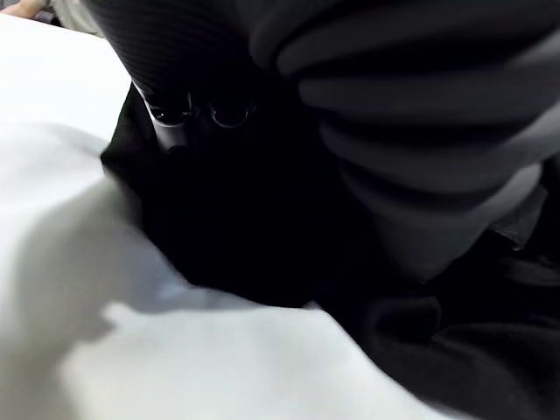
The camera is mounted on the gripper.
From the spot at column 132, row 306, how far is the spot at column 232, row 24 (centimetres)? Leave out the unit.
10.2
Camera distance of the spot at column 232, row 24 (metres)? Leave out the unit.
0.071
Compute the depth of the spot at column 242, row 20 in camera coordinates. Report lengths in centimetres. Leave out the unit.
6.8
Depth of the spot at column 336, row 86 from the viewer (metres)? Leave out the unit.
0.065
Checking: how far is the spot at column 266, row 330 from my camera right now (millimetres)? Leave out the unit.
102
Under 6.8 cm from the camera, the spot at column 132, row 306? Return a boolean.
False
